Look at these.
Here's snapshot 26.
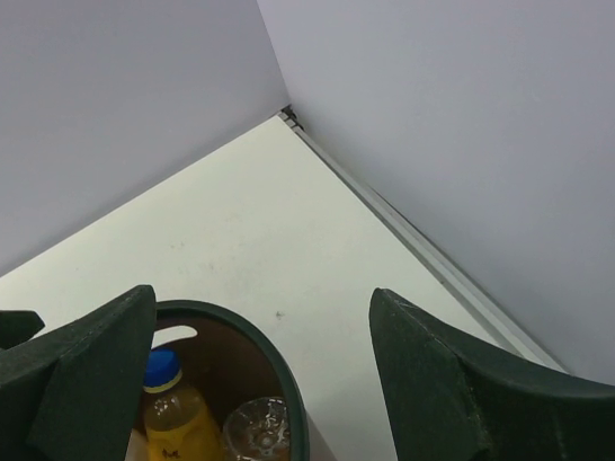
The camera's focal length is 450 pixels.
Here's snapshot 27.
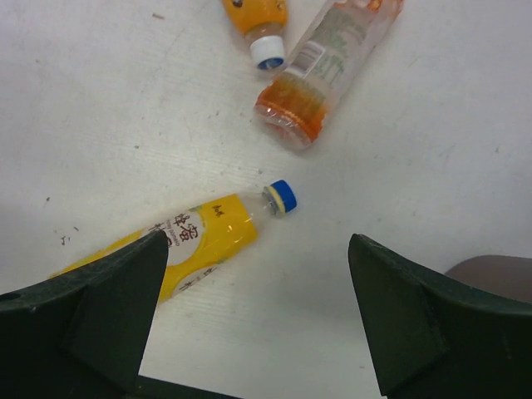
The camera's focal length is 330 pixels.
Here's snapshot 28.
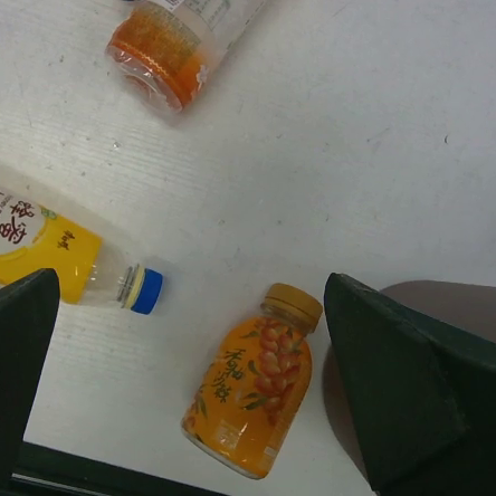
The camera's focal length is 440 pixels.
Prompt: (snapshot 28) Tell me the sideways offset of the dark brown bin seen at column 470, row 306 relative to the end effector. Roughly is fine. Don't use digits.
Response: right: six inches

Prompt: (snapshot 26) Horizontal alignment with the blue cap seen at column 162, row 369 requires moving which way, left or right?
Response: left

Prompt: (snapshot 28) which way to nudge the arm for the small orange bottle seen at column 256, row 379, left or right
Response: right

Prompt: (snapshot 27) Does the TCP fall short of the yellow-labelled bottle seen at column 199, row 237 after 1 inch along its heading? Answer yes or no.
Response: yes

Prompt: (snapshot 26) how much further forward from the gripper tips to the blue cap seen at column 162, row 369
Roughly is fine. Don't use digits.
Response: two inches

